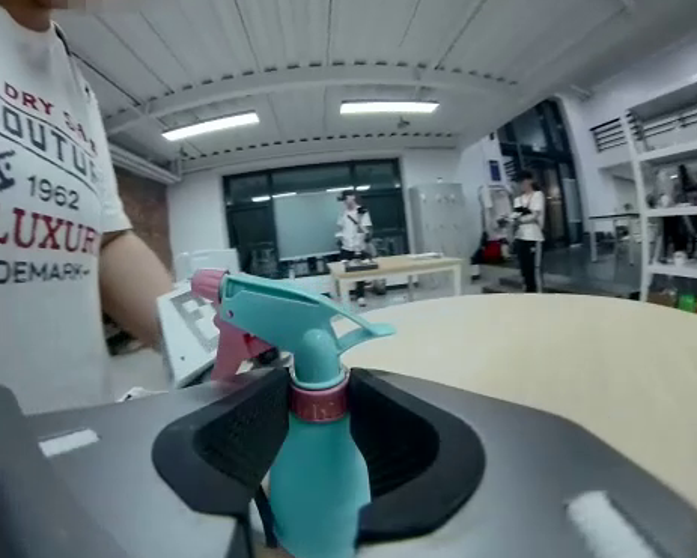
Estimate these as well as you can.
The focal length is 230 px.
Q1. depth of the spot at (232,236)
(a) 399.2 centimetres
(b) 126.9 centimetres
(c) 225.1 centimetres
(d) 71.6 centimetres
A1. a

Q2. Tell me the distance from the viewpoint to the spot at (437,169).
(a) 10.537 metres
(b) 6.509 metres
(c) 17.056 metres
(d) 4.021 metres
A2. d

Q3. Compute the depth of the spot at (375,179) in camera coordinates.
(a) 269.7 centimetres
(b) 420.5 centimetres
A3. b

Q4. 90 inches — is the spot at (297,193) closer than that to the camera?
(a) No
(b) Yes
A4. a

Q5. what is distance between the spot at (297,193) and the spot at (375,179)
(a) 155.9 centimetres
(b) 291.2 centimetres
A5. a

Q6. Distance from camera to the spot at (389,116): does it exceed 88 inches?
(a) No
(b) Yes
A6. b

